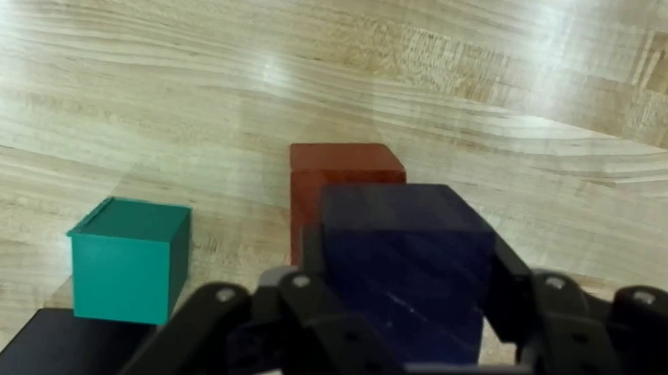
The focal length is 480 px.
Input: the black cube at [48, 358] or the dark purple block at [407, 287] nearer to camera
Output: the dark purple block
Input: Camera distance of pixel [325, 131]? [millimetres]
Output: 247 mm
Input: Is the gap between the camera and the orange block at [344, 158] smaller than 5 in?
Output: no
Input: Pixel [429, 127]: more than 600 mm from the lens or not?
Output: no
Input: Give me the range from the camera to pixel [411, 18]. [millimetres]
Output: 234 mm
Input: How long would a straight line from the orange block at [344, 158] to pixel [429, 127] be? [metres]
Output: 0.05 m
